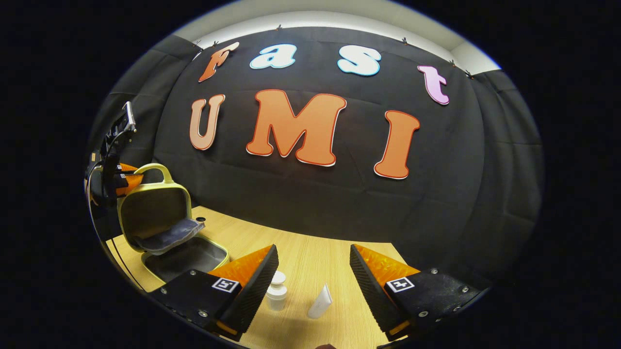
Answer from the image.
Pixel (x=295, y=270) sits 44.2 centimetres from the camera.
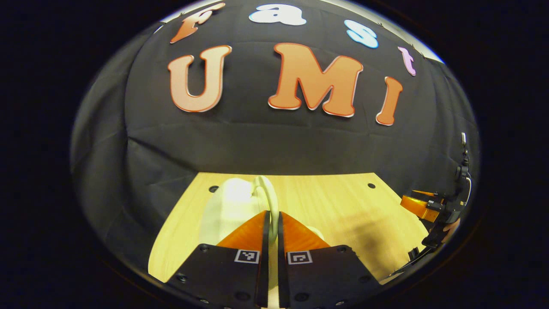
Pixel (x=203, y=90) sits 43.3 centimetres from the camera.
